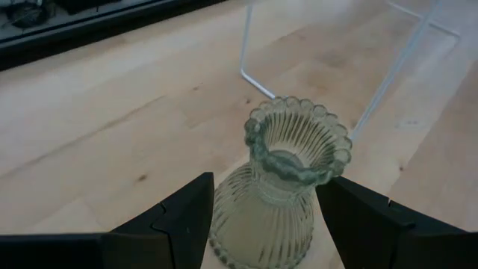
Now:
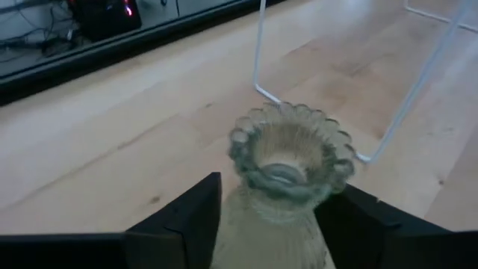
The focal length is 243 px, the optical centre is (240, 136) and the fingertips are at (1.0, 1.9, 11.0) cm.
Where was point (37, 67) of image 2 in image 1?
[18, 38]
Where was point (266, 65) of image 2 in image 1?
[253, 51]
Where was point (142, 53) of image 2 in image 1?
[127, 31]
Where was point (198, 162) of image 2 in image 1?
[184, 144]
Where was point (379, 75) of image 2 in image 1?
[358, 67]
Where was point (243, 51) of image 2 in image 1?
[230, 36]
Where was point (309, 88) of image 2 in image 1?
[294, 77]
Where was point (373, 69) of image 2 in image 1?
[353, 61]
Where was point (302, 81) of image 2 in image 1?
[287, 69]
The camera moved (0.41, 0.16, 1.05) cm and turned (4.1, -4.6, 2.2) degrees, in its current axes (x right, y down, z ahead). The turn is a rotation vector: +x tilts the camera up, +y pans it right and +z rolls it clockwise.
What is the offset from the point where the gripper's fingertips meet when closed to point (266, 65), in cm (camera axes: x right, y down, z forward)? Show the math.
In image 1: (253, 51)
Lens distortion: small
Without the rotation = (253, 51) rotated by (-4.1, 4.6, -2.2) degrees = (269, 69)
Shift in y = 69 − 65 = 4 px, too small to triangulate
Depth ≈ 26.3 cm
Right of the camera ≈ 2.7 cm
Down from the camera ≈ -7.8 cm
From the fingertips = (right, down, depth) − fingertips = (2.7, -7.8, 26.3) − (1.0, 1.9, 11.0) = (1.7, -9.7, 15.3) cm
Between the fingers? no
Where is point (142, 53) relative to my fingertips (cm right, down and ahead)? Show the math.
In image 1: (127, 31)
Lens distortion: small
Without the rotation = (127, 31) rotated by (-4.1, 4.6, -2.2) degrees = (149, 58)
Shift in x = 149 − 142 = 7 px, too small to triangulate
Depth ≈ 27.7 cm
Right of the camera ≈ -11.4 cm
Down from the camera ≈ -9.6 cm
From the fingertips = (right, down, depth) − fingertips = (-11.4, -9.6, 27.7) − (1.0, 1.9, 11.0) = (-12.4, -11.5, 16.7) cm
Between the fingers? no
